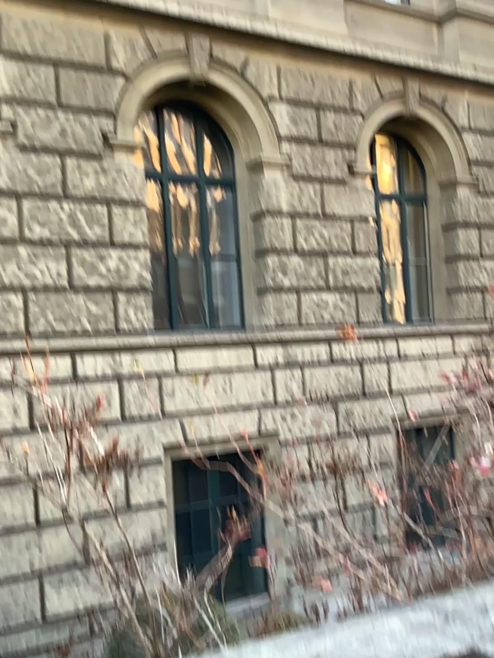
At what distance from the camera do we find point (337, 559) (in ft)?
7.34

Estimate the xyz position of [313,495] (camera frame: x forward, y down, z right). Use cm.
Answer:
(233, 52, 21)

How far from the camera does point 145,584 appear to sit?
2.28 metres

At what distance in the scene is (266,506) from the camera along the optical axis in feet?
7.10

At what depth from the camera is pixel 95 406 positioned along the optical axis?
1.95 metres

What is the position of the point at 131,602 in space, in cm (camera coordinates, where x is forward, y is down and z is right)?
(227, 83, -35)

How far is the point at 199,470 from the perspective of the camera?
2206mm

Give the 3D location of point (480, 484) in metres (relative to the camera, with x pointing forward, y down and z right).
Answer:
(2.78, 0.59, 0.88)

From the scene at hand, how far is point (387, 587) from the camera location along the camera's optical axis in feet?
7.04

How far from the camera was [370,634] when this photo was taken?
1708mm

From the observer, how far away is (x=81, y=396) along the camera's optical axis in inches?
98.3

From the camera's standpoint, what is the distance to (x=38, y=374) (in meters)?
2.37
